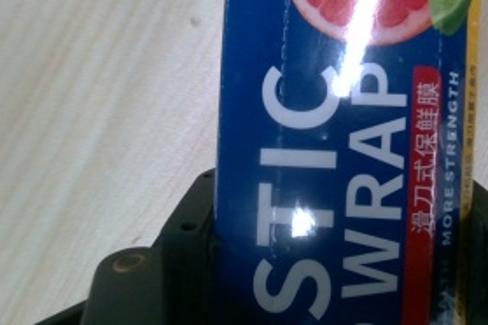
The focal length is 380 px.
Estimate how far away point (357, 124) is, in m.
0.07
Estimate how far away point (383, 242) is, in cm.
7.4
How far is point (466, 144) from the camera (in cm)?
7.6
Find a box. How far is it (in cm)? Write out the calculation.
Pixel: (350, 76)
Endpoints: (216, 162), (470, 171)
Span in the image = sqrt((470 - 216)^2 + (171 - 162)^2) = 254 px
Physical span: about 5.2 cm
Depth = focal length * physical span / span in the image = 380 * 5.2 / 254 = 7.8 cm
